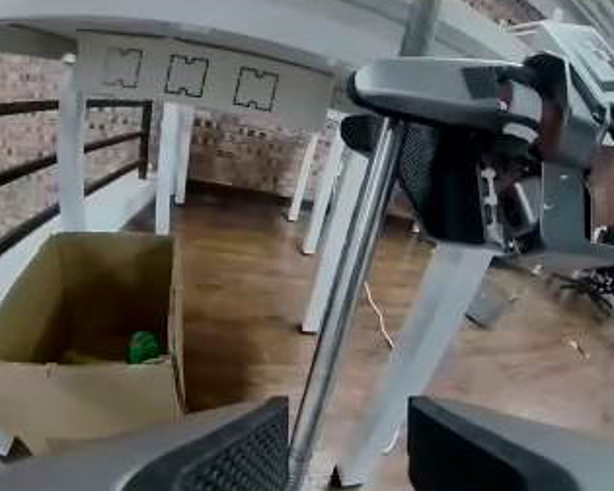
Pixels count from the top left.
Compute the depth of the cardboard box at <80, 336> in camera coordinates. Answer in a sentence. From the lens, the cardboard box at <80, 336> is about 0.68 m away.
Distance from camera: which is greater, the spot at pixel <408, 295> or the spot at pixel <390, 232>? Answer in a sentence. Between the spot at pixel <408, 295> and the spot at pixel <390, 232>, the more distant from the lens is the spot at pixel <390, 232>.
I'd like the distance from the camera to the spot at pixel <164, 199>. Answer in a sentence. The camera sees the spot at pixel <164, 199> at a depth of 1.25 m.
distance camera the spot at pixel <414, 275>
Answer in a sentence. From the lens, the spot at pixel <414, 275> is about 1.56 m away.
As seen in the photo, which lies farther from the camera: the spot at pixel <363, 121> or the spot at pixel <513, 339>? Answer in a sentence. Between the spot at pixel <363, 121> and the spot at pixel <513, 339>, the one lying at greater depth is the spot at pixel <513, 339>.
Please report the distance between the lens and the spot at pixel <527, 281>. Answer in a sentence. The image puts the spot at pixel <527, 281> at a depth of 1.99 m.
Find the real distance, not the image one, between the spot at pixel <164, 199> and the cardboard box at <80, 336>. Answer in a sentence. The distance of the spot at pixel <164, 199> from the cardboard box at <80, 336> is about 0.72 m.
